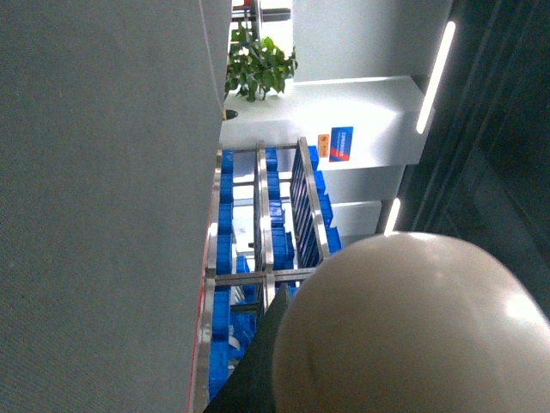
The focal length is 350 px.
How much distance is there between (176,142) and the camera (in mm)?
632

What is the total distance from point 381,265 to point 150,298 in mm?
425

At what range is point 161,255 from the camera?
1.643 feet

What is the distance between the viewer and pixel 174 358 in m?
0.516

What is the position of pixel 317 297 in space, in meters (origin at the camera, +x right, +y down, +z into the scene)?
(0.008, 0.020, 0.082)

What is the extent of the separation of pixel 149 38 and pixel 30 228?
406 millimetres

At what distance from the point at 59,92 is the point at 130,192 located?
148mm

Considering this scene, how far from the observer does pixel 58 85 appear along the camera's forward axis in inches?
11.03

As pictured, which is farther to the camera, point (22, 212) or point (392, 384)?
point (22, 212)

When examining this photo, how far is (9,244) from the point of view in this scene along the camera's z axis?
8.44 inches

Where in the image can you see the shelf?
(262, 232)

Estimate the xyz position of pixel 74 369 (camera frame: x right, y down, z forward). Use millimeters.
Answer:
(-165, 124, 268)

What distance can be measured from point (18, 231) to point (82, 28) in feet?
0.707

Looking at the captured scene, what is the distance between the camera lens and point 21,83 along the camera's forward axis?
0.238m

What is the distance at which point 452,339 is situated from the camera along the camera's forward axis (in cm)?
6.7

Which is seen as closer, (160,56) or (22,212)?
(22,212)

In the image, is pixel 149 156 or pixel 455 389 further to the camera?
pixel 149 156

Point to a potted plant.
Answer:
[257, 68]

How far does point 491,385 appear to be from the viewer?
0.206 ft
